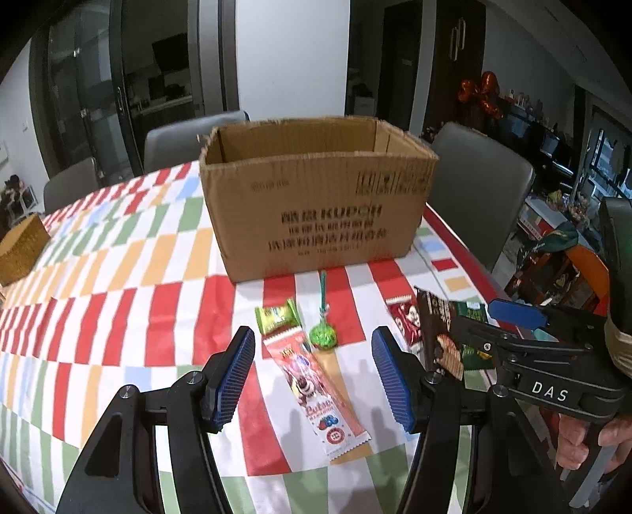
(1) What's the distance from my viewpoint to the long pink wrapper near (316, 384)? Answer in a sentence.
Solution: It's roughly 19.2 centimetres from the lens.
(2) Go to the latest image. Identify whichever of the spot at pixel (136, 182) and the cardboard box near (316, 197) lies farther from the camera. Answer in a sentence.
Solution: It's the spot at pixel (136, 182).
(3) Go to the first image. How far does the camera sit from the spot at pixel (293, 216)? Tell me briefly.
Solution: Somewhere near 22.4 centimetres.
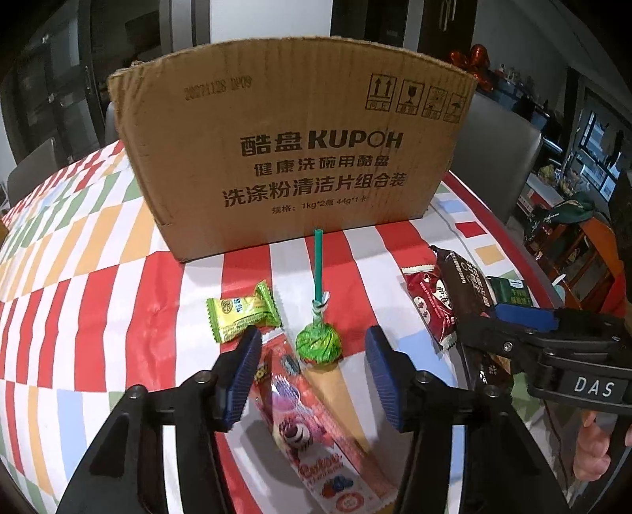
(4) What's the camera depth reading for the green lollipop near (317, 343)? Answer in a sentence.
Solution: It's 12.3 centimetres away.
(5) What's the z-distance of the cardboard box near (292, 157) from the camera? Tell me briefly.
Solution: 13.2 centimetres, roughly.
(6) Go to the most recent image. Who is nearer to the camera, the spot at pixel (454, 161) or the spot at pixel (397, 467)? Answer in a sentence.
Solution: It looks like the spot at pixel (397, 467) is nearer.
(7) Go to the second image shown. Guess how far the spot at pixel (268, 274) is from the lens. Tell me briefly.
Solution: Close to 17.3 centimetres.
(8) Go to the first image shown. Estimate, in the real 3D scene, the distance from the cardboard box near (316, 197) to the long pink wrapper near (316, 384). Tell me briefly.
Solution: About 16.3 centimetres apart.
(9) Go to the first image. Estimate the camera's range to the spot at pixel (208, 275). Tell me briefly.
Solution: 28.7 centimetres from the camera.
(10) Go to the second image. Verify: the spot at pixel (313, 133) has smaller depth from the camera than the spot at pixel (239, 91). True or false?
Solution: False
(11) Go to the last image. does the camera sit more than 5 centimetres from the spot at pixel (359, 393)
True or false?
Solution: True
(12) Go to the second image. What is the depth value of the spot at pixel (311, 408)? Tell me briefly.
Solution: Approximately 11.1 centimetres.
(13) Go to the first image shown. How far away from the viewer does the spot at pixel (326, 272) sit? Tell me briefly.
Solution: Approximately 29.4 centimetres.
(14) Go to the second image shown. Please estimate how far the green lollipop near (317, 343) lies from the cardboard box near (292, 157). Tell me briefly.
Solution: 10.5 centimetres or so.
